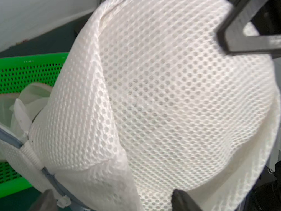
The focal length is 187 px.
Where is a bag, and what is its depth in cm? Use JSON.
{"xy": [169, 107], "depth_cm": 10.5}
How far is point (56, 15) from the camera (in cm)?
67.3
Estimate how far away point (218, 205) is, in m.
0.12
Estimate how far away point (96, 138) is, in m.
0.10
